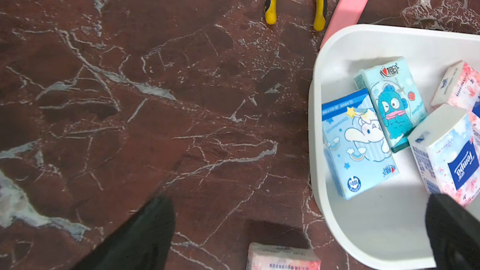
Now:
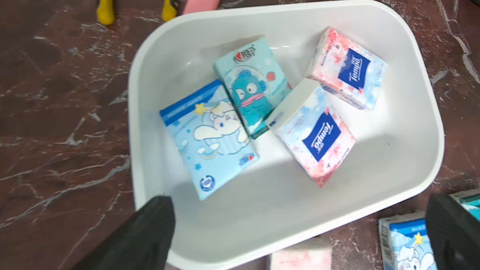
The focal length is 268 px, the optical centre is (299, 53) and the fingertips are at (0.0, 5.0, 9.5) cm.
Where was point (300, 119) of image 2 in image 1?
[450, 142]
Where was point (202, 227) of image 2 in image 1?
[349, 225]
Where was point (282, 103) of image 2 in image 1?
[423, 124]
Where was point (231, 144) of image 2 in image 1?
[376, 152]
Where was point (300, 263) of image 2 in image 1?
out of view
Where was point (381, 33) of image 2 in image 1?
out of view
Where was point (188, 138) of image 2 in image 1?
[340, 137]
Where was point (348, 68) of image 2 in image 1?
out of view
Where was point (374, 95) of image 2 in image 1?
out of view
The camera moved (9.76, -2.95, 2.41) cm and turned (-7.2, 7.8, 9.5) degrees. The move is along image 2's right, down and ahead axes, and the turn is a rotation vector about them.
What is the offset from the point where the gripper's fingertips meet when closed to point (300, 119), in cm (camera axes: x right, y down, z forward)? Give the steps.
Match in image 1: (450, 142)
Lens distortion: small
Without the rotation = (450, 142) rotated by (7.2, -7.8, -9.5) degrees = (411, 81)
Parallax in x = 411 - 300 = 111 px
Pixels from centre = 411 - 299 = 112 px
Depth = (focal length * move right - pixels from centre * move ahead) / parallax = (268 * 9.76 - 112 * 2.41) / 111 = (2615.68 - 269.92) / 111 = 2345.76 / 111 = 21.1 cm
Right of the camera: about 0.1 cm
Down from the camera: about 4.9 cm
Offset = (right, down, depth) - fingertips = (0.1, 4.9, 21.1) - (0.0, 5.0, 9.5) = (0.1, -0.1, 11.6) cm
Between the fingers? no
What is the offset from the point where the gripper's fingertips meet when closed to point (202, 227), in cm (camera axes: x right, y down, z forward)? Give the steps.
Match in image 1: (349, 225)
Lens distortion: small
Without the rotation = (349, 225) rotated by (7.2, -7.8, -9.5) degrees = (333, 171)
Parallax in x = 333 - 202 = 131 px
Pixels from centre = 333 - 299 = 34 px
Depth = (focal length * move right - pixels from centre * move ahead) / parallax = (268 * 9.76 - 34 * 2.41) / 131 = (2615.68 - 81.94) / 131 = 2533.74 / 131 = 19.3 cm
Right of the camera: about -7.0 cm
Down from the camera: about 11.6 cm
Offset = (right, down, depth) - fingertips = (-7.0, 11.6, 19.3) - (0.0, 5.0, 9.5) = (-7.0, 6.6, 9.8) cm
Between the fingers? no
